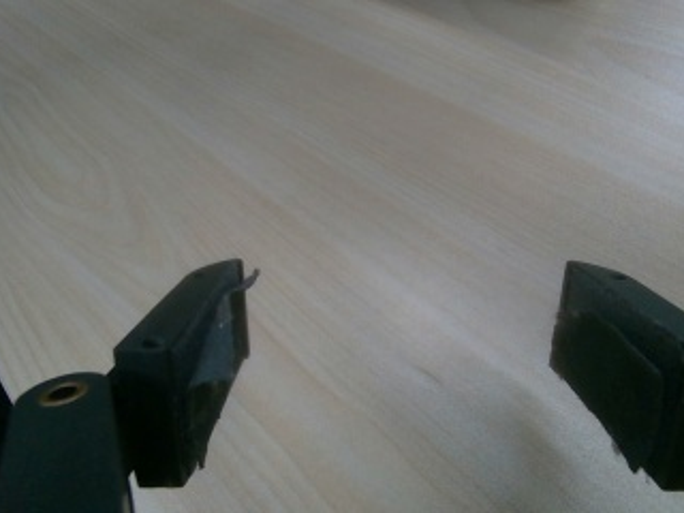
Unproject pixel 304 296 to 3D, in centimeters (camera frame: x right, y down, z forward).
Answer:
(-1.2, 1.3, 15.7)

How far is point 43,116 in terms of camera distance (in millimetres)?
241

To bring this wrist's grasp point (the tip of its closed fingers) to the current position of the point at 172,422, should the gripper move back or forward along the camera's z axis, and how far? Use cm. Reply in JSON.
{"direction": "back", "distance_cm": 4.5}

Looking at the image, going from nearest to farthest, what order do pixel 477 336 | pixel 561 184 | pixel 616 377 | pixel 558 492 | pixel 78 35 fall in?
pixel 616 377
pixel 558 492
pixel 477 336
pixel 561 184
pixel 78 35

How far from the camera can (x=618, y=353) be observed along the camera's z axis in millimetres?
75

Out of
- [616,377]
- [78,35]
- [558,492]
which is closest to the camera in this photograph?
[616,377]

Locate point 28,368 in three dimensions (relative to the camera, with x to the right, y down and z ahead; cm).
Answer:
(-10.7, 3.9, 16.2)

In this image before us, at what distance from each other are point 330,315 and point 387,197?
0.165ft

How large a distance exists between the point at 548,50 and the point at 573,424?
6.21 inches

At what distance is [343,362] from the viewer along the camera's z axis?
14.2 cm

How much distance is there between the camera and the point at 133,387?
6.6cm

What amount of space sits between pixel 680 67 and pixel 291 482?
0.209 metres

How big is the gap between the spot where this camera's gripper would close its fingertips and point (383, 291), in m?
0.041

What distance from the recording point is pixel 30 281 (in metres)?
0.183

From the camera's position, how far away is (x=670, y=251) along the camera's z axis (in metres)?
0.141

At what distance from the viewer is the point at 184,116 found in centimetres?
22.0

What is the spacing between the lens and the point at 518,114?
182 mm

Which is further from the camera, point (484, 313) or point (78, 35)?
point (78, 35)

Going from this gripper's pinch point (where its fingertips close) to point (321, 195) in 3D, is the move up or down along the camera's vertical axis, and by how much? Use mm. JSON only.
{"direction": "up", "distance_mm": 30}

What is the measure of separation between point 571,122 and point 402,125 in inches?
2.56

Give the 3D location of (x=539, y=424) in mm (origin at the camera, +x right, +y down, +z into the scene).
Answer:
(53, 45, 123)

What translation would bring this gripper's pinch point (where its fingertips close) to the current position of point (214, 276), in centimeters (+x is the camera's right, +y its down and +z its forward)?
(-3.7, -0.3, -2.3)

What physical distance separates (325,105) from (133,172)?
8.9cm

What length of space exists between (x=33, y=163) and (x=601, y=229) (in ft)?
0.801

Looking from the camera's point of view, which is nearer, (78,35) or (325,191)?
(325,191)

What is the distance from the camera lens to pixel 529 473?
117 mm

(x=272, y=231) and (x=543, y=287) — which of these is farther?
(x=272, y=231)
